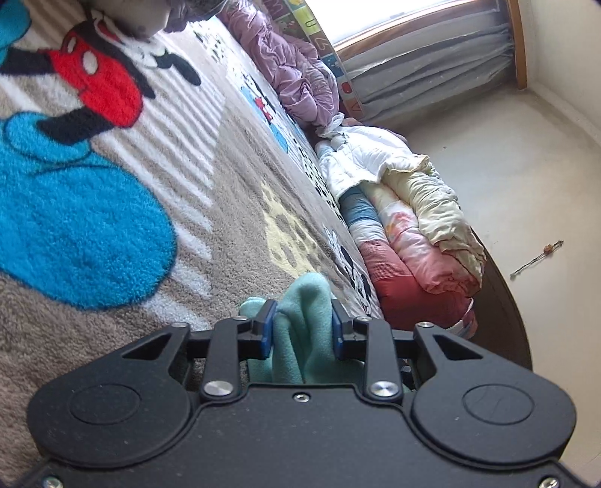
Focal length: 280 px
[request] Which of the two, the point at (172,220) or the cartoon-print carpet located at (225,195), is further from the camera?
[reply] The cartoon-print carpet located at (225,195), I'd say.
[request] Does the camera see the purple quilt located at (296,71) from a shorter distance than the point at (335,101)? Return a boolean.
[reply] True
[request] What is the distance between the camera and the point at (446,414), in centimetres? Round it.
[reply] Roughly 4 centimetres.
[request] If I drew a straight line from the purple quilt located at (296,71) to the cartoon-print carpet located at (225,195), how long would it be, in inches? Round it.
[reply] Best guess: 49 inches.
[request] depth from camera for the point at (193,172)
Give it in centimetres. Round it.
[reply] It's roughly 18 centimetres from the lens.
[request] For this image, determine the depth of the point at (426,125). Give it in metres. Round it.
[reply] Depth: 1.79 metres.
